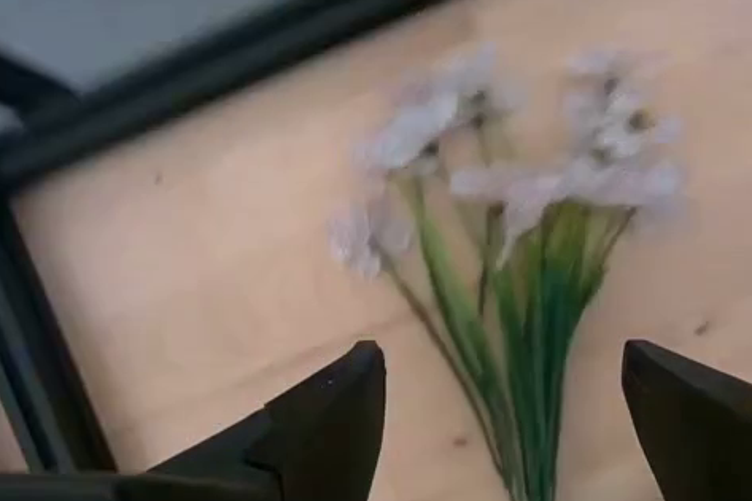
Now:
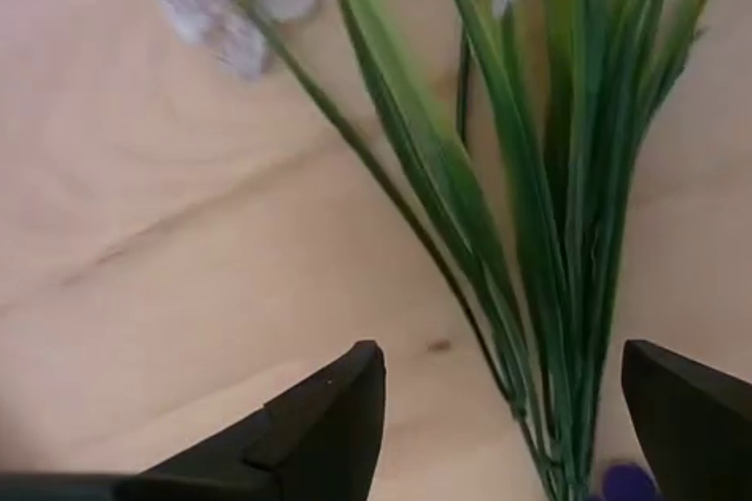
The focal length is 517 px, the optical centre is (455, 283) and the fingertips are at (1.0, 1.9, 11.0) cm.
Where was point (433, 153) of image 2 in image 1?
[464, 322]
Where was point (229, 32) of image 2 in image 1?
[364, 256]
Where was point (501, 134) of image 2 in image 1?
[501, 316]
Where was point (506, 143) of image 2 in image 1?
[503, 321]
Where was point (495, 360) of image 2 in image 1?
[494, 448]
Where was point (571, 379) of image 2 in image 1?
[538, 455]
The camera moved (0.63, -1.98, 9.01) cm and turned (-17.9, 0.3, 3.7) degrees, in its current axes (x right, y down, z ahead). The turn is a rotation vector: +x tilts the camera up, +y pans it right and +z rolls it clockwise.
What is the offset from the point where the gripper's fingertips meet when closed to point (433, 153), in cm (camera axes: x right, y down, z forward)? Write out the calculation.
In image 1: (464, 322)
Lens distortion: small
Corrected for the turn = (464, 322) rotated by (17.9, -0.3, -3.7) degrees = (459, 158)
Shift in x = 459 − 433 = 26 px
Pixels from centre = 459 − 455 = 4 px
Depth = (focal length × move right − pixels from centre × move ahead) / shift = (517 × 0.63 − 4 × 9.01) / 26 = (325.71 − 36.04) / 26 = 289.67 / 26 = 11.1 cm
Right of the camera = (x − centre x) × depth / focal length = (433 − 455) × 11.1 / 517 = -0.5 cm
Down from the camera = (y − centre y) × depth / focal length = (153 − 283) × 11.1 / 517 = -2.8 cm
From the fingertips = (right, down, depth) − fingertips = (-0.5, -2.8, 11.1) − (1.0, 1.9, 11.0) = (-1.5, -4.7, 0.1) cm
If I closed now, would that point be between the fingertips? no
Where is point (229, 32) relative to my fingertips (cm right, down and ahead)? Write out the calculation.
In image 1: (364, 256)
Lens distortion: small
Corrected for the turn = (364, 256) rotated by (17.9, -0.3, -3.7) degrees = (348, 92)
Shift in x = 348 − 229 = 119 px
Pixels from centre = 348 − 455 = -107 px
Depth = (focal length × move right − pixels from centre × move ahead) / shift = (517 × 0.63 − (-107) × 9.01) / 119 = (325.71 − (-964.07)) / 119 = 1289.78 / 119 = 10.8 cm
Right of the camera = (x − centre x) × depth / focal length = (229 − 455) × 10.8 / 517 = -4.7 cm
Down from the camera = (y − centre y) × depth / focal length = (32 − 283) × 10.8 / 517 = -5.2 cm
From the fingertips = (right, down, depth) − fingertips = (-4.7, -5.2, 10.8) − (1.0, 1.9, 11.0) = (-5.7, -7.1, -0.2) cm
If I closed now, would that point be between the fingertips? no
